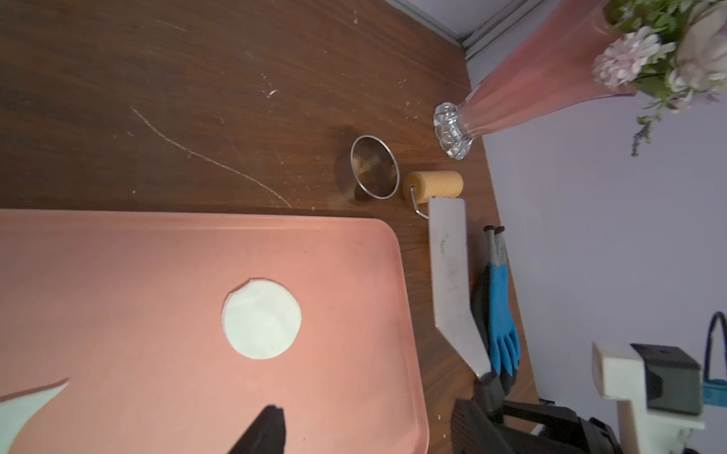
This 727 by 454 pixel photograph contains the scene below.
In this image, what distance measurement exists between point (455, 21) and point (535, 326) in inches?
23.12

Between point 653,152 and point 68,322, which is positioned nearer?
point 68,322

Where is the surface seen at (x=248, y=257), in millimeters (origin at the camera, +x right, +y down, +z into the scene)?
(-102, 26, 247)

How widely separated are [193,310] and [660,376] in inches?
12.30

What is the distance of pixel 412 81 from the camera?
48.4cm

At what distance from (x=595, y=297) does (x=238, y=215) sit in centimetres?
59.3

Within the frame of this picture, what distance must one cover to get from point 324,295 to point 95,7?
0.286 metres

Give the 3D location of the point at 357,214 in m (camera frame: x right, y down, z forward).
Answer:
(-0.008, -0.012, 0.341)

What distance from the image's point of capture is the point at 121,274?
0.189 metres

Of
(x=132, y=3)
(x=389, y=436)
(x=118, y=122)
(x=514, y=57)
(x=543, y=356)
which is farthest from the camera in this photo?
(x=543, y=356)

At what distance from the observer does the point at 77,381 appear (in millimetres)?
163

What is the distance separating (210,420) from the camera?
20.1 centimetres

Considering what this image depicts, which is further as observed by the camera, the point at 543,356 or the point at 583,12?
the point at 543,356

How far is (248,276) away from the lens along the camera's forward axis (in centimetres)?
24.2

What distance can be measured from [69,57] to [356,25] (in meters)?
0.333

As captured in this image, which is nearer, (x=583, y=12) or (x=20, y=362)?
(x=20, y=362)

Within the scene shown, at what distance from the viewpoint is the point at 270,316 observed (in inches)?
9.63

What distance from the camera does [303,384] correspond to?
0.250m

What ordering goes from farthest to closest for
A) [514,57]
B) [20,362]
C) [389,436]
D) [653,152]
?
[653,152] → [514,57] → [389,436] → [20,362]

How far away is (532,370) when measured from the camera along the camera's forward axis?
1.804ft

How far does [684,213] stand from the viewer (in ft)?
1.414

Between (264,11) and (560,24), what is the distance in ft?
1.070

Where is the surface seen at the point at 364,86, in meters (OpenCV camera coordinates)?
(0.000, -0.180, 0.403)
